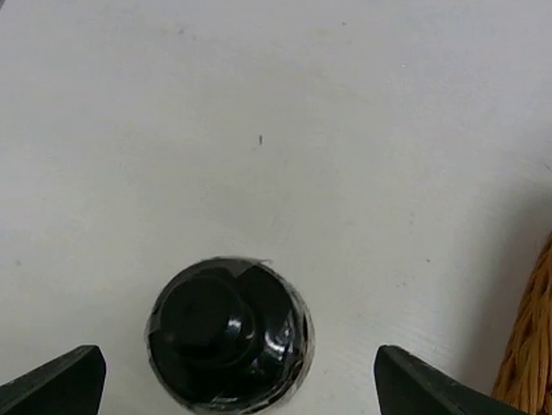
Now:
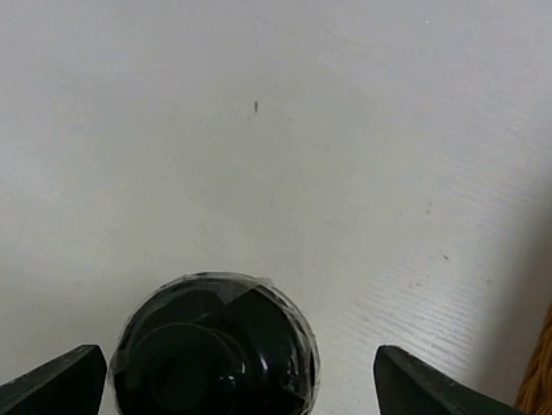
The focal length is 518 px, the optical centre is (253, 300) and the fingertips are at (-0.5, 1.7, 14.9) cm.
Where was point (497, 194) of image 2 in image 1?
[470, 205]
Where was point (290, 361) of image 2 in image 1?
[287, 320]
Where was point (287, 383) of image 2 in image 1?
[286, 339]
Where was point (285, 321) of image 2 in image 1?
[283, 291]
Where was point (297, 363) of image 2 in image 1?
[292, 322]
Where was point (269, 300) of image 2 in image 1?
[270, 275]
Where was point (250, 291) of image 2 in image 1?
[254, 266]
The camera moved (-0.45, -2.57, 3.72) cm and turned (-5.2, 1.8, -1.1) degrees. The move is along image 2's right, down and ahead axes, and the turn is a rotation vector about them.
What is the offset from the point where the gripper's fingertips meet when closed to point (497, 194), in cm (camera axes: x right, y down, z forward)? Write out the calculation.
Match in image 1: (470, 205)
Lens distortion: small
Corrected for the turn = (470, 205) rotated by (5.2, -1.8, 1.1) degrees = (458, 161)
Shift in x = 458 - 497 = -39 px
Pixels from centre = 458 - 253 = 205 px
Depth = (focal length × move right - pixels from centre × move ahead) / shift = (518 × (-0.45) - 205 × 3.72) / (-39) = (-233.1 - 762.6) / (-39) = -995.7 / (-39) = 25.5 cm
Right of the camera = (x - centre x) × depth / focal length = (497 - 253) × 25.5 / 518 = 12.0 cm
Down from the camera = (y - centre y) × depth / focal length = (194 - 300) × 25.5 / 518 = -5.2 cm
From the fingertips = (right, down, depth) - fingertips = (12.0, -5.2, 25.5) - (-0.5, 1.7, 14.9) = (12.5, -6.9, 10.6) cm
Between the fingers? no
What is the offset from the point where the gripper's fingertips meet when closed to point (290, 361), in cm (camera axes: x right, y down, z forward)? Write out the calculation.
Match in image 1: (287, 320)
Lens distortion: small
Corrected for the turn = (287, 320) rotated by (5.2, -1.8, 1.1) degrees = (271, 273)
Shift in y = 273 - 361 = -88 px
Pixels from centre = 273 - 300 = -27 px
Depth = (focal length × move down - pixels from centre × move ahead) / shift = (518 × (-2.57) - (-27) × 3.72) / (-88) = (-1331.26 - (-100.44)) / (-88) = -1230.82 / (-88) = 14.0 cm
Right of the camera = (x - centre x) × depth / focal length = (290 - 253) × 14.0 / 518 = 1.0 cm
Down from the camera = (y - centre y) × depth / focal length = (361 - 300) × 14.0 / 518 = 1.6 cm
From the fingertips = (right, down, depth) - fingertips = (1.0, 1.6, 14.0) - (-0.5, 1.7, 14.9) = (1.5, -0.1, -0.9) cm
Between the fingers? yes
